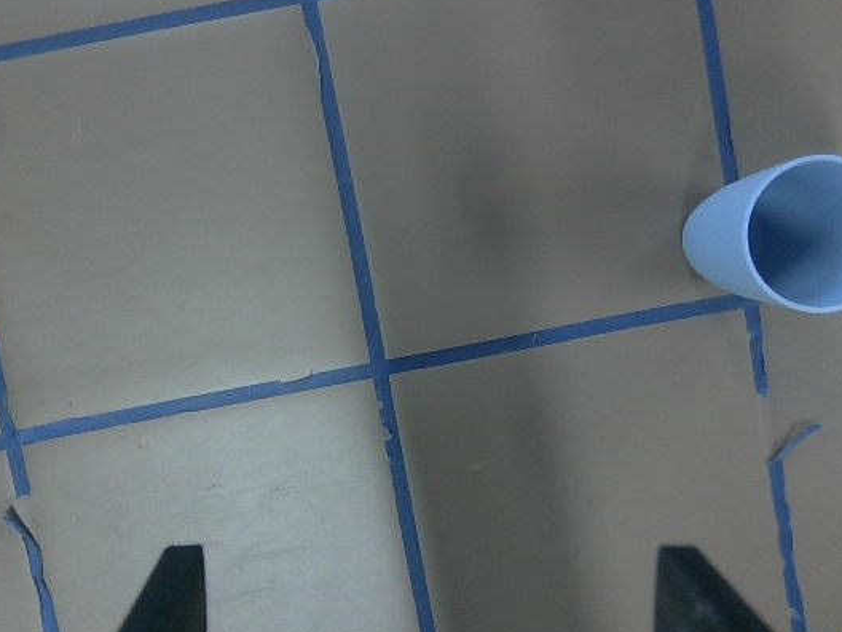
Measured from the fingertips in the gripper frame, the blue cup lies 244 mm to the right, 60 mm up and 310 mm forward.
